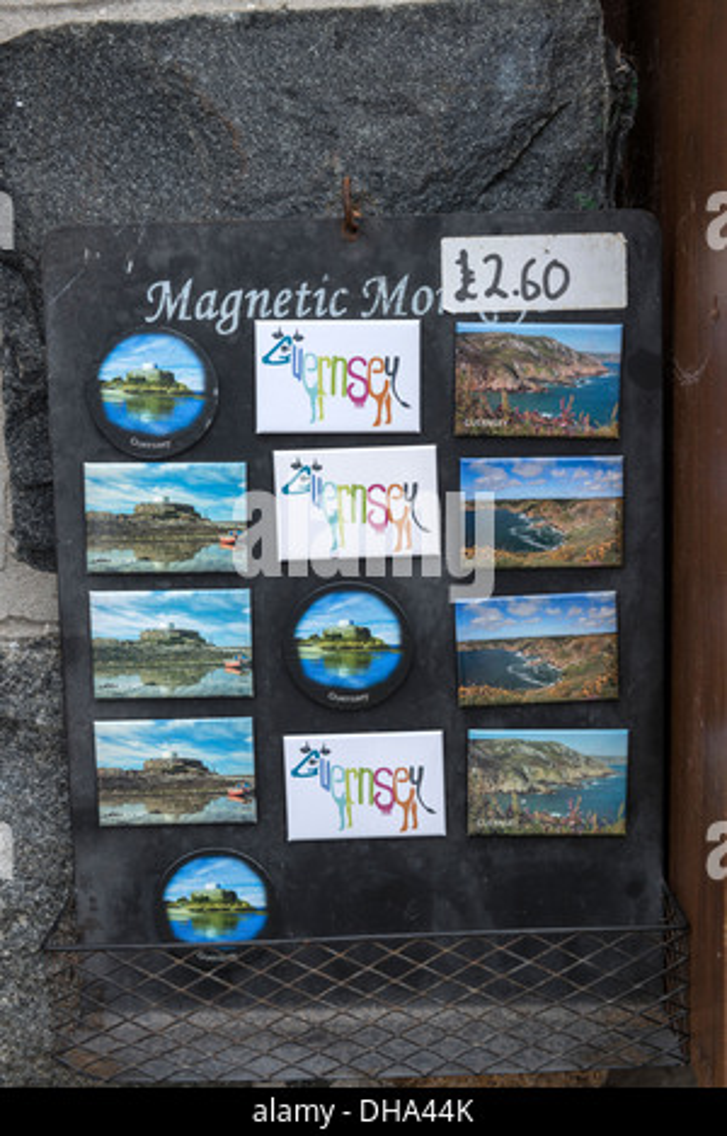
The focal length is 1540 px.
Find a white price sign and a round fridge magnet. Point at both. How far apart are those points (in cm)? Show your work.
White price sign: at (534, 272), depth: about 72.7 cm
Round fridge magnet: at (153, 393), depth: about 73.1 cm
Difference in the image plane: about 19.0 cm
Depth difference = 73.1 - 72.7 = 0.4 cm
Total distance = sqrt(difference in the image plane^2 + depth difference^2) = sqrt(19.0^2 + 0.4^2) = 19.0 cm
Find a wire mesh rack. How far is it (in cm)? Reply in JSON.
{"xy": [376, 1008], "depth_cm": 75.8}
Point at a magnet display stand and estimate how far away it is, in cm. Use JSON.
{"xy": [270, 604], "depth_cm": 74.4}
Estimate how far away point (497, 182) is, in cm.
74.9
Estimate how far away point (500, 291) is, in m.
0.729
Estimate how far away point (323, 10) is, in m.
0.740
